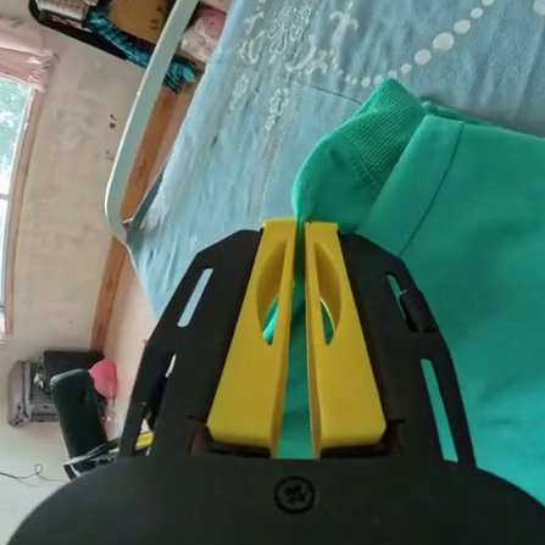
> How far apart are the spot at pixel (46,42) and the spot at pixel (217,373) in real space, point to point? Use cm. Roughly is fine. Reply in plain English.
The vector from the spot at pixel (46,42) to the spot at pixel (217,373) has a length of 284 cm.
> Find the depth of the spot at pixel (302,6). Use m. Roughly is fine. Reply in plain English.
In this image, the depth of the spot at pixel (302,6) is roughly 0.36 m.
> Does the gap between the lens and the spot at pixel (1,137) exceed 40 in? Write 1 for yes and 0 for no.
1
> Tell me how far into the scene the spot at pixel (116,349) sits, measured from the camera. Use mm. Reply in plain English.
Along the camera's viewing axis, the spot at pixel (116,349) is 3245 mm out.
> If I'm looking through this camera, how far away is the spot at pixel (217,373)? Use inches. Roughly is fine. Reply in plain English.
The spot at pixel (217,373) lies at roughly 3 in from the camera.
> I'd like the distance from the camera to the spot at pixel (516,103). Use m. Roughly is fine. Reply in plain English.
In this image, the depth of the spot at pixel (516,103) is roughly 0.17 m.
